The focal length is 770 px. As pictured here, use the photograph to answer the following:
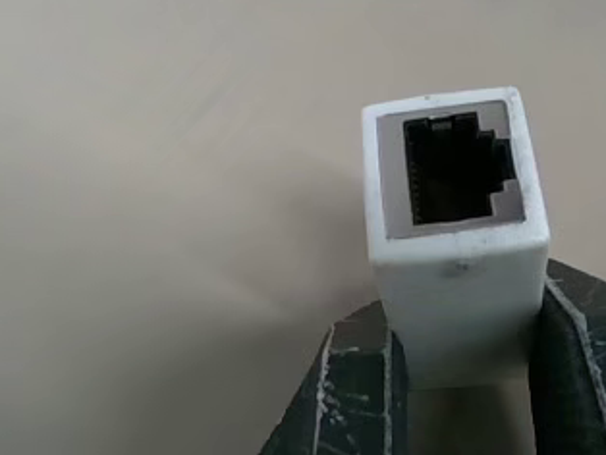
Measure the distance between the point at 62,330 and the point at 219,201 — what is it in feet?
0.101

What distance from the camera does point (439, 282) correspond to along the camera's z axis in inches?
3.03

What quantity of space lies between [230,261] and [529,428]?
5.1 centimetres

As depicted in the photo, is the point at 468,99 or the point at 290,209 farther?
the point at 290,209

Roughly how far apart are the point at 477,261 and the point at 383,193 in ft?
0.041

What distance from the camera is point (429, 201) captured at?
87 millimetres

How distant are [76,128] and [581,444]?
0.105 metres

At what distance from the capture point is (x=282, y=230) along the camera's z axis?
12.0 cm

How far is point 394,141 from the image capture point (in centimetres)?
8.4

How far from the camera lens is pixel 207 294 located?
0.375ft

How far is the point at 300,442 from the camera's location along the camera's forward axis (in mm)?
66

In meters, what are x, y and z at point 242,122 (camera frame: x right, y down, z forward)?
(-0.010, -0.018, 0.135)

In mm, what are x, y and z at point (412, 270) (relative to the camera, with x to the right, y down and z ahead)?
(11, 4, 76)

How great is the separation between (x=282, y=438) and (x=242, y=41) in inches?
3.86

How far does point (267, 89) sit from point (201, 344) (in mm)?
52

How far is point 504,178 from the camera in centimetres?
8.2

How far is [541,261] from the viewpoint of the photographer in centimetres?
7.4

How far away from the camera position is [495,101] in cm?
8.4

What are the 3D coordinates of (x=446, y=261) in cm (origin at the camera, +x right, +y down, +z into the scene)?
(1.4, 0.3, 7.4)
